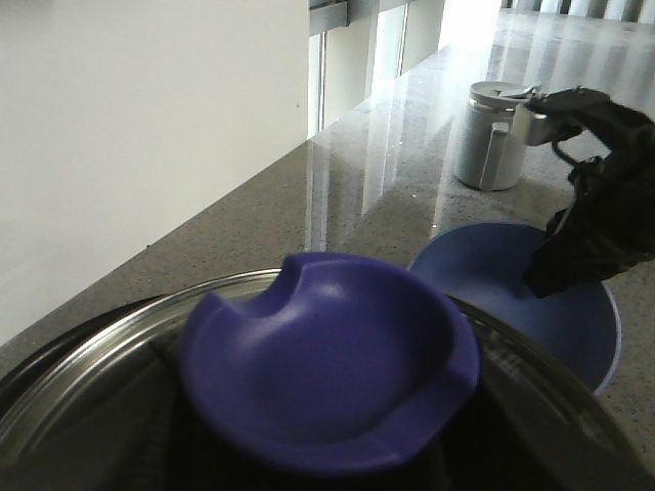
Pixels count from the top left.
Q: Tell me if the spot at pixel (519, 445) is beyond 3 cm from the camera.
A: Yes.
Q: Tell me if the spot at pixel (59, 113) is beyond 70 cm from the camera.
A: No.
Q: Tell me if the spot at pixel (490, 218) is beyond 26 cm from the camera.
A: Yes.
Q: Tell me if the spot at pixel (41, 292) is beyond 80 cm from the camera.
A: No.
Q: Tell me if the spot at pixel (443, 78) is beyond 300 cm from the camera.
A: No.
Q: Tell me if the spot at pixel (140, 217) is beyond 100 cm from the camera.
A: No.
